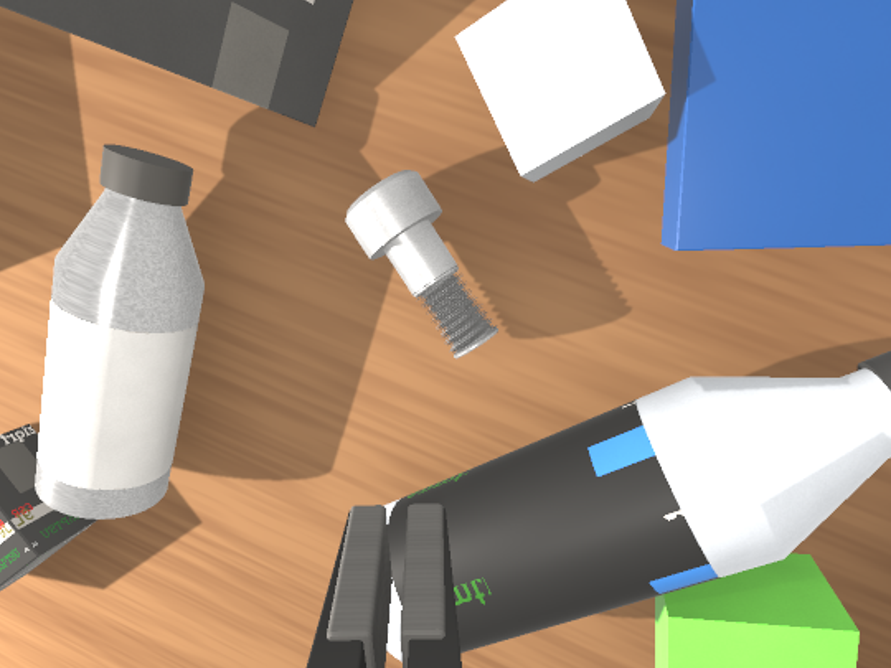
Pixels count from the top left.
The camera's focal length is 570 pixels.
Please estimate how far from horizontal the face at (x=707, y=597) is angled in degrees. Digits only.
90
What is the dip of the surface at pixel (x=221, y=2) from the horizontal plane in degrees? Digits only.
56
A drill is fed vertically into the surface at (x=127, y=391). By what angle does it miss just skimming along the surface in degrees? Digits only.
43
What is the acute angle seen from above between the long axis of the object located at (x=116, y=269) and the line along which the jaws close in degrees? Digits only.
69
